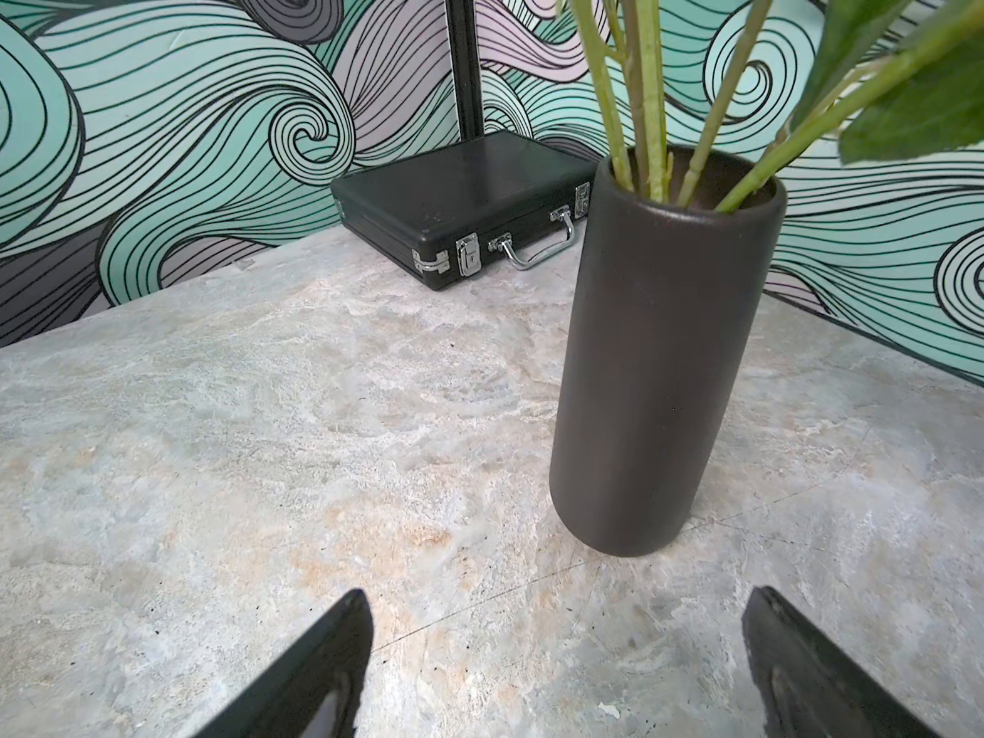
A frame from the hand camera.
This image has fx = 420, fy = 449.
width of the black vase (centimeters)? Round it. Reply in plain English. The black vase is roughly 8 centimeters across.
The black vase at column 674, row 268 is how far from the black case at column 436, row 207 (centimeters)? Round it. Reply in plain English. The distance separating the black case at column 436, row 207 and the black vase at column 674, row 268 is roughly 40 centimeters.
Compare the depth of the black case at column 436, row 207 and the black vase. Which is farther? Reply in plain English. Between the black case at column 436, row 207 and the black vase, the one lying at greater depth is the black case.
